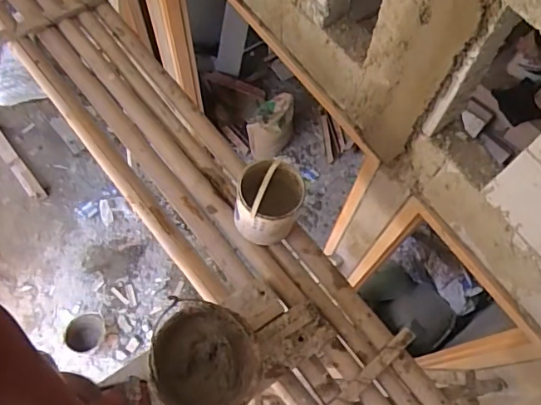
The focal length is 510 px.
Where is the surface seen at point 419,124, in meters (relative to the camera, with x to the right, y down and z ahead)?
(0.342, -0.178, 1.165)

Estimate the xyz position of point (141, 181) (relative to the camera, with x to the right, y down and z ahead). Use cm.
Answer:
(-40.7, -6.7, 160.3)

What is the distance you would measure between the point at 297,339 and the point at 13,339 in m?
0.928

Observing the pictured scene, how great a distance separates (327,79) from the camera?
1.423m

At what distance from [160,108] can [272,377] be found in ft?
3.230

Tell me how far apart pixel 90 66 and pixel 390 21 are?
1209 millimetres

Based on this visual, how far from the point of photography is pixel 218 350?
1.180 metres

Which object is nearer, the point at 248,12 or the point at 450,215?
the point at 450,215

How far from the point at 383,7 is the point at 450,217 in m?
0.541

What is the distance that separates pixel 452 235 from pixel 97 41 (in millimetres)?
1483

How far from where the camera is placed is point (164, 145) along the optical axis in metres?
1.703

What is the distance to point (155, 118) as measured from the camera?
1.755 m

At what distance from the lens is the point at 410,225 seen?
1.521m

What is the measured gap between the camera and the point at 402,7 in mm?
1004

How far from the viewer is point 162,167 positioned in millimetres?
1659

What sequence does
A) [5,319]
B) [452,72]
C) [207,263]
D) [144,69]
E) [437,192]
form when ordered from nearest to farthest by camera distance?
1. [5,319]
2. [452,72]
3. [437,192]
4. [207,263]
5. [144,69]

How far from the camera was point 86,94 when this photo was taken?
1807 millimetres

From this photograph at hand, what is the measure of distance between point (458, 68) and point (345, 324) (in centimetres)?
79.5

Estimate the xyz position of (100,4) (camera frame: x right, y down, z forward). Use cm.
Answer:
(-67.4, -78.4, 200.5)

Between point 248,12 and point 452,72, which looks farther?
point 248,12

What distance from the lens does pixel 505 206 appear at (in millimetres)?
1071

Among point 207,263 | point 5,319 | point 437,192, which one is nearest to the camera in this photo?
point 5,319

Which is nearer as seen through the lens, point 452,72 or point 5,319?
point 5,319
